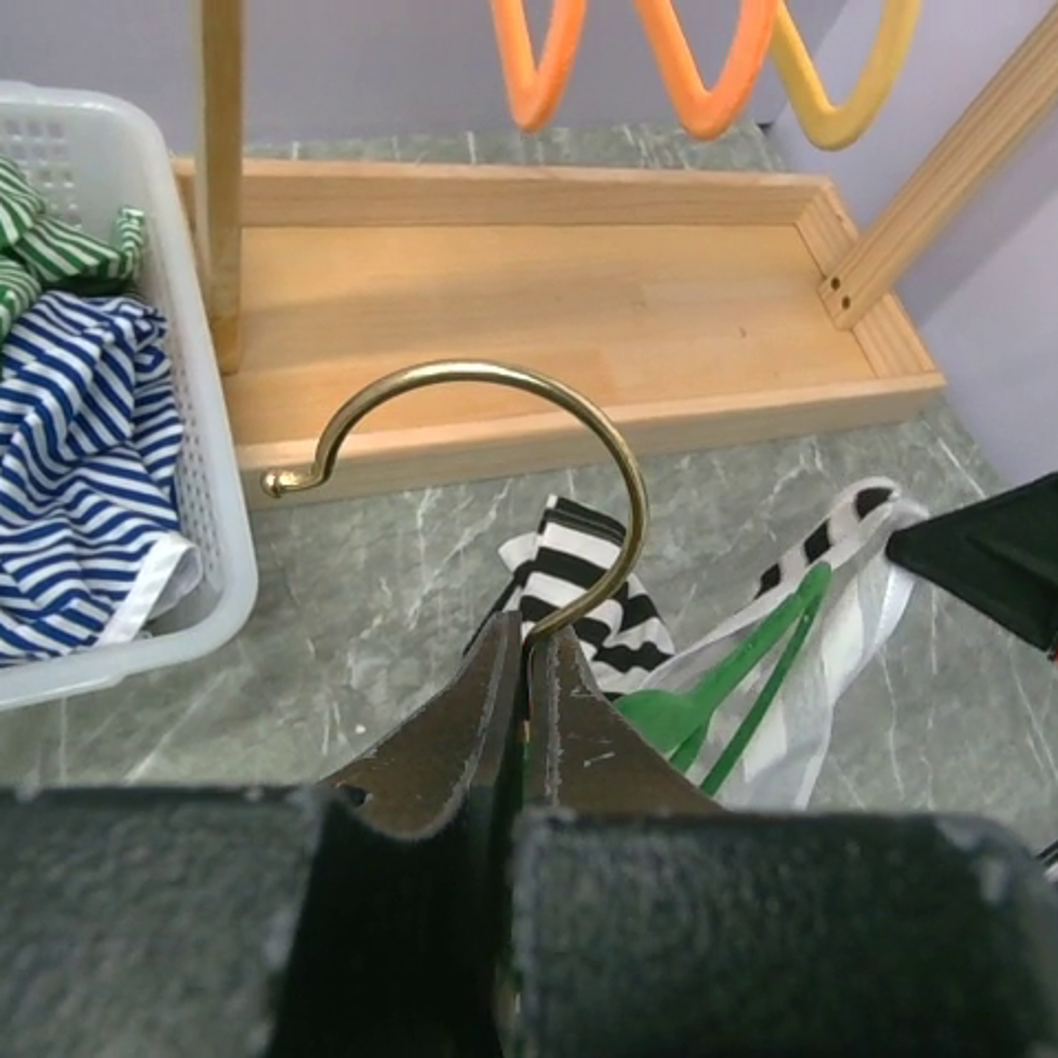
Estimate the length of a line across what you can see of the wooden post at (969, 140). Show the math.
Real span: about 4.5 cm
Edge pixels: (954, 126), (998, 167)
Span in the image = sqrt((998 - 954)^2 + (167 - 126)^2) = 60 px
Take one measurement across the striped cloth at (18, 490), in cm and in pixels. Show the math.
Real span: about 13.2 cm
Edge pixels: (2, 355), (38, 657)
Span in the image = sqrt((38 - 2)^2 + (657 - 355)^2) = 304 px
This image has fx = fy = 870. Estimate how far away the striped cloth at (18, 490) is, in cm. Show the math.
Distance = focal length * real span / span in the image = 870 * 13.2 / 304 = 37.8 cm
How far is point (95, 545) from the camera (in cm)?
39.2
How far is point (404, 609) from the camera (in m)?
0.523
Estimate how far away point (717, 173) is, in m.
0.737
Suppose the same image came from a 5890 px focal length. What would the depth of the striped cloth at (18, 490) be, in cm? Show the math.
Distance = focal length * real span / span in the image = 5890 * 13.2 / 304 = 255.8 cm
